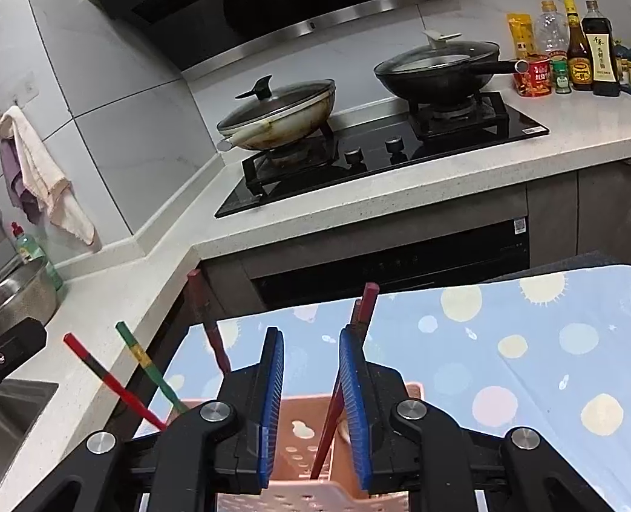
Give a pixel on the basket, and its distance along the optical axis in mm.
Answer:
(308, 506), 205 mm

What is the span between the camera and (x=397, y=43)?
99.2 centimetres

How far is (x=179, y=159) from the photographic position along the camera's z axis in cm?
101.8

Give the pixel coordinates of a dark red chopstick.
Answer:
[330,422]

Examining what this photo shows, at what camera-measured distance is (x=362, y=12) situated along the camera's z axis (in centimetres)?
90.7

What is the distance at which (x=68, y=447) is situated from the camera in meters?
0.35

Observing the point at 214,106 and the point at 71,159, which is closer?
the point at 71,159

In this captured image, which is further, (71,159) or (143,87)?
(143,87)

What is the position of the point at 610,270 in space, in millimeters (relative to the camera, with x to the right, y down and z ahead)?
(381, 21, 375)

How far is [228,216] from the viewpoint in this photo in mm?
813

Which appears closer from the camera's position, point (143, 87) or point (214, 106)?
point (143, 87)

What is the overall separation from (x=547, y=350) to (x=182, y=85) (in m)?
1.22

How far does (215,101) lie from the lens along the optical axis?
115.8cm

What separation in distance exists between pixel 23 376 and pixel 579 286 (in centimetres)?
91.1

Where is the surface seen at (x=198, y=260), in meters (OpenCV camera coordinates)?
(-0.244, 0.011, 0.761)

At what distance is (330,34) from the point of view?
100.1 centimetres

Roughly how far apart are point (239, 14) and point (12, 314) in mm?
962

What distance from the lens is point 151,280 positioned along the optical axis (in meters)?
0.68

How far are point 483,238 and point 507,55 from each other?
714mm
